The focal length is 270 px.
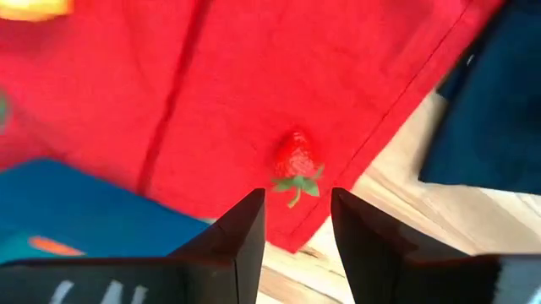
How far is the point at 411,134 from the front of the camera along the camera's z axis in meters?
0.193

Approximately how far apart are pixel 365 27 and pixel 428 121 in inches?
3.10

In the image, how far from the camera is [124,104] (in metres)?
0.189

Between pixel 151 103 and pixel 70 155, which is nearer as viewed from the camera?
pixel 151 103

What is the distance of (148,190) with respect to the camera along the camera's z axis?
22.2 centimetres

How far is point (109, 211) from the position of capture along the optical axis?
0.661 feet

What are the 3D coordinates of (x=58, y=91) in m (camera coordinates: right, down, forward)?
(-0.148, -0.042, 0.185)

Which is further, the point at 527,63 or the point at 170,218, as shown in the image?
the point at 170,218

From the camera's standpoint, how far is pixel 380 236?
0.066 m

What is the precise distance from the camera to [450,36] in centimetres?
15.8

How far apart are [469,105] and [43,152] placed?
1.022 ft

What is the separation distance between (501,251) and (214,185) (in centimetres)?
26.2

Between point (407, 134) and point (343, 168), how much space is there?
50 millimetres

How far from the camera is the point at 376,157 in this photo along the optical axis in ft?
0.669

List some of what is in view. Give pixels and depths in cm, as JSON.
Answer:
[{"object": "strawberry", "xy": [295, 160], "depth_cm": 18.2}]

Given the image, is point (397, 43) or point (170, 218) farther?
point (170, 218)

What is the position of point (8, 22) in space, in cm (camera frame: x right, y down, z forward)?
(-16.4, -8.0, 16.7)

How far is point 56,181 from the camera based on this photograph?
201 mm
